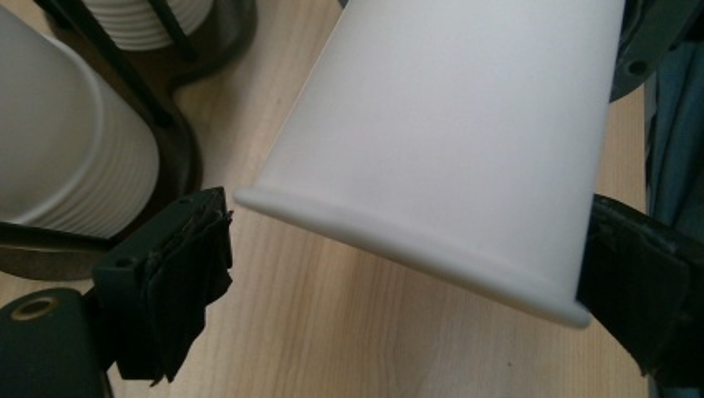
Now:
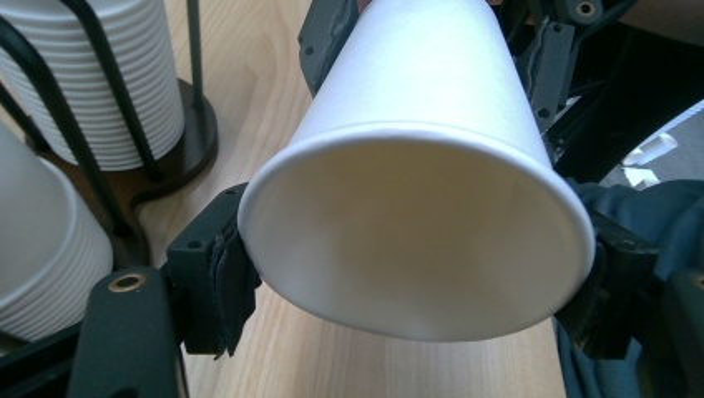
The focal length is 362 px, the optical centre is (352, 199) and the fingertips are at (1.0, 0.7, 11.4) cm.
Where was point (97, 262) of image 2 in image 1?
[140, 159]
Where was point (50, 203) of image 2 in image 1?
[71, 96]
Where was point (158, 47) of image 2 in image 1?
out of view
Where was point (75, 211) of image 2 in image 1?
[102, 104]
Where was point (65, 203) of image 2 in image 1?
[88, 95]
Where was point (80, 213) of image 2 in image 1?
[109, 105]
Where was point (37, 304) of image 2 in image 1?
[85, 204]
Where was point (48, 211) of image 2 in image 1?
[71, 106]
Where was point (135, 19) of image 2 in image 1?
out of view
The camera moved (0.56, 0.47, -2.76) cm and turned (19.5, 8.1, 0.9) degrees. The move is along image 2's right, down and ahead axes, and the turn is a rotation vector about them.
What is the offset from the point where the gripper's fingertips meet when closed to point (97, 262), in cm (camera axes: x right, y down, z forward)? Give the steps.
In image 1: (140, 159)
Lens distortion: small
Corrected for the turn = (140, 159) rotated by (-19.5, -8.1, -0.9) degrees = (58, 291)
Parallax in x = 58 − 97 = -39 px
Pixels from centre = 58 − 352 = -294 px
Depth = (focal length × move right − pixels from centre × move ahead) ÷ parallax = (362 × 0.56 − (-294) × (-2.76)) ÷ (-39) = (202.72 − 811.44) ÷ (-39) = -608.72 ÷ (-39) = 15.6 cm
Right of the camera = (x − centre x) × depth ÷ focal length = (97 − 352) × 15.6 ÷ 362 = -11.0 cm
Down from the camera = (y − centre y) × depth ÷ focal length = (262 − 199) × 15.6 ÷ 362 = 2.7 cm
Offset = (right, down, depth) − fingertips = (-11.0, 2.7, 15.6) − (1.0, 0.7, 11.4) = (-12.0, 2.0, 4.2) cm
Between the fingers? no
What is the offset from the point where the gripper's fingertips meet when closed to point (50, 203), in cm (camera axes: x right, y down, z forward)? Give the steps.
In image 1: (71, 96)
Lens distortion: small
Corrected for the turn = (71, 96) rotated by (-19.5, -8.1, -0.9) degrees = (-9, 222)
Parallax in x = -9 − 50 = -59 px
Pixels from centre = -9 − 352 = -361 px
Depth = (focal length × move right − pixels from centre × move ahead) ÷ parallax = (362 × 0.56 − (-361) × (-2.76)) ÷ (-59) = (202.72 − 996.36) ÷ (-59) = -793.64 ÷ (-59) = 13.5 cm
Right of the camera = (x − centre x) × depth ÷ focal length = (50 − 352) × 13.5 ÷ 362 = -11.3 cm
Down from the camera = (y − centre y) × depth ÷ focal length = (203 − 199) × 13.5 ÷ 362 = 0.1 cm
Offset = (right, down, depth) − fingertips = (-11.3, 0.1, 13.5) − (1.0, 0.7, 11.4) = (-12.3, -0.6, 2.1) cm
Between the fingers? no
